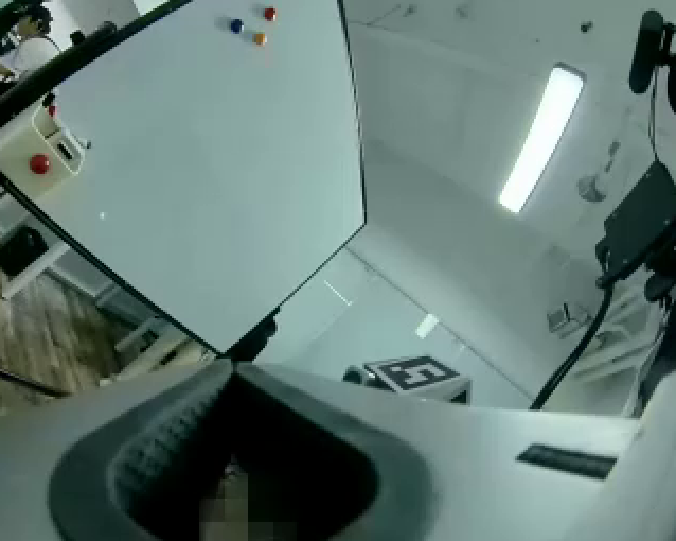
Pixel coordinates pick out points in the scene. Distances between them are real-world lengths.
- Please estimate how far pixel (471, 262) lies from pixel (386, 259).
- 0.90 m
- What's the z-distance of pixel (221, 202) from the camera?
- 0.78 m
- Measure pixel (45, 391) to pixel (221, 202), straight line.
- 0.81 m
- depth from camera for pixel (47, 300)
- 1.58 m
- Please estimate how far pixel (47, 300) lies from pixel (371, 77).
- 3.64 m
- i need the depth for pixel (45, 391)
- 0.71 m
- Estimate the camera's range to pixel (386, 259).
- 3.69 m
